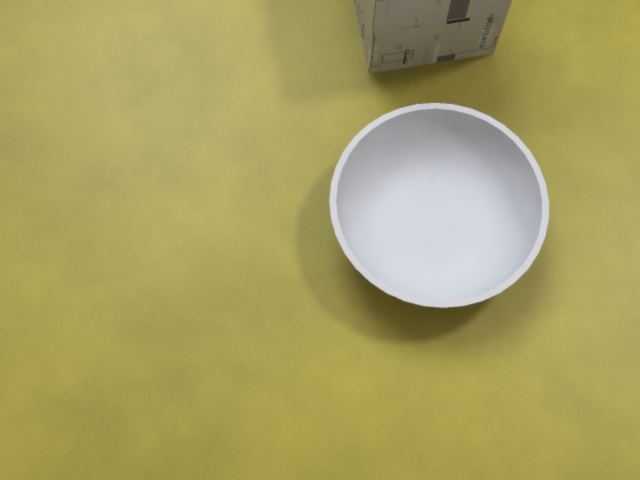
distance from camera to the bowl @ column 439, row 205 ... 43.1 centimetres.
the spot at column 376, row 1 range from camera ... 39.7 centimetres.
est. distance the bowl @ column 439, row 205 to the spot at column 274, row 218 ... 8.0 centimetres.
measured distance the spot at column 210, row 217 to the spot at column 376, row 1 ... 12.8 centimetres.
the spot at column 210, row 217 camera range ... 43.3 centimetres.
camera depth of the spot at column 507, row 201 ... 42.5 centimetres.
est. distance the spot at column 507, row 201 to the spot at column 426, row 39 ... 8.8 centimetres.
